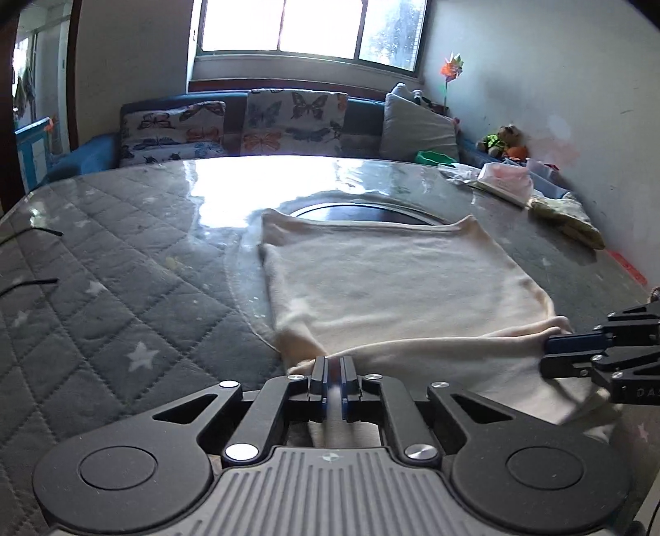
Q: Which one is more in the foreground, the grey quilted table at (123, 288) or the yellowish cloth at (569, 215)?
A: The grey quilted table.
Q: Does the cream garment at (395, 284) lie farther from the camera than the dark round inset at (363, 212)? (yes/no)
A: No.
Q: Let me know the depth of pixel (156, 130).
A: 1.306 meters.
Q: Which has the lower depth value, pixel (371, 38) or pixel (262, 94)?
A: Pixel (262, 94).
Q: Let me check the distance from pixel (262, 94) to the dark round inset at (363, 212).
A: 1.551 meters.
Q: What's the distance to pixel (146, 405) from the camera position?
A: 0.148 meters.
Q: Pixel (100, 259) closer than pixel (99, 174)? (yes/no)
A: Yes.
